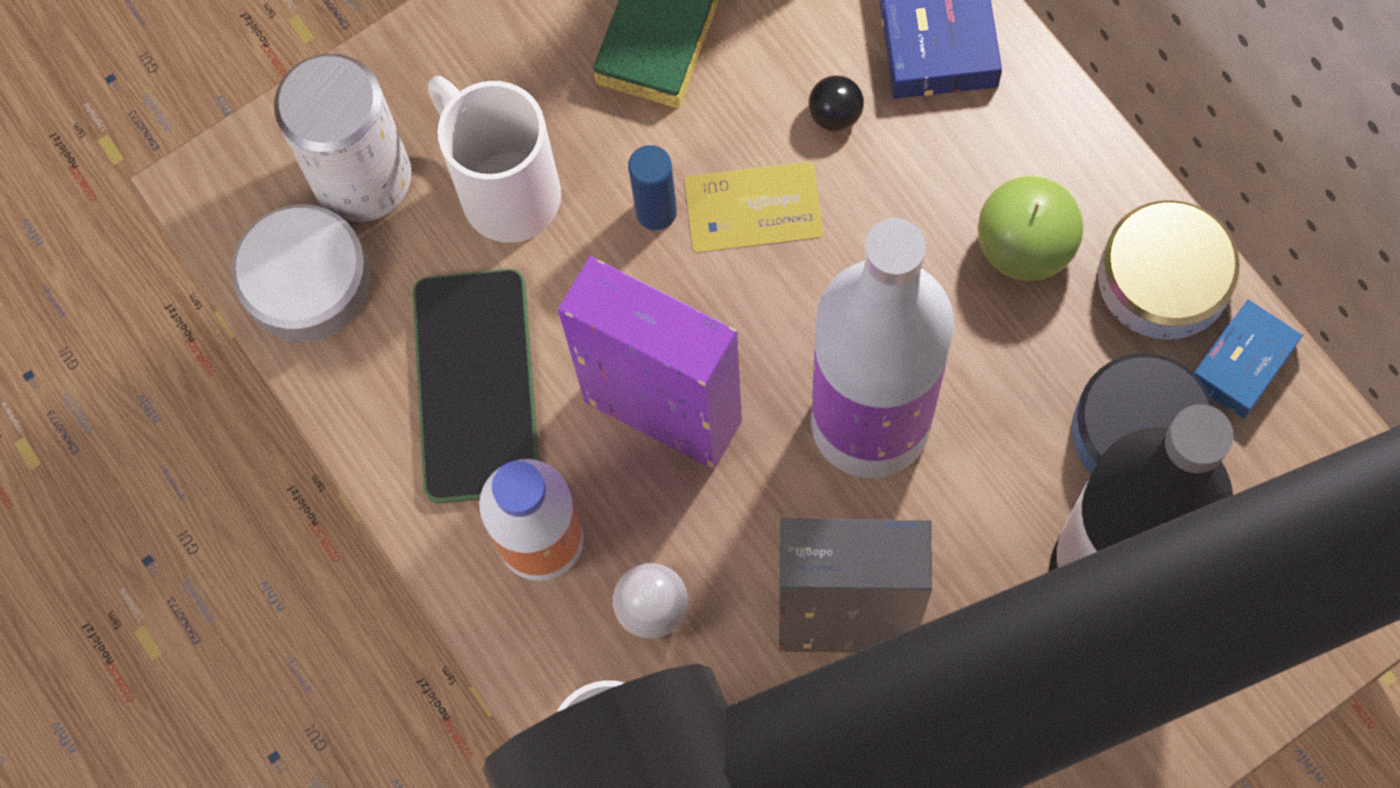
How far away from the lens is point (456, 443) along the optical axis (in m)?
1.360

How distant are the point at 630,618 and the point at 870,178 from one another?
0.339 metres

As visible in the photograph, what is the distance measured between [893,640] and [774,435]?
577mm

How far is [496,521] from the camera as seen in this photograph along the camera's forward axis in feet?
4.099

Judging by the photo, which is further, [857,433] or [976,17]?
[976,17]

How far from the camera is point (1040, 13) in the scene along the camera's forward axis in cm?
171.9

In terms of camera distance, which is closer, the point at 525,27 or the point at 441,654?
the point at 525,27

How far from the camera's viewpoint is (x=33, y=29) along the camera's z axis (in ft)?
7.443

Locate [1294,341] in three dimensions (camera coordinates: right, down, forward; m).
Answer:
(0.373, -0.033, 1.348)

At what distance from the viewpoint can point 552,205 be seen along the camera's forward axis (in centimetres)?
139.6

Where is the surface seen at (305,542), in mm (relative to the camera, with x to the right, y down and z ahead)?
(-383, 144, 2089)

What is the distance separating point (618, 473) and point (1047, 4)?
59.0 cm

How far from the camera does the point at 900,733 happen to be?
75.8 cm

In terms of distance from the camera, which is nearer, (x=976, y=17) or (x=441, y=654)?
(x=976, y=17)

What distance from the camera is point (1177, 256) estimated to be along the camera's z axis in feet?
4.438

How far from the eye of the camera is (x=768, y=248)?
1.401 m

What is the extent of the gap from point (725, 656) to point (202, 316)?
1017mm
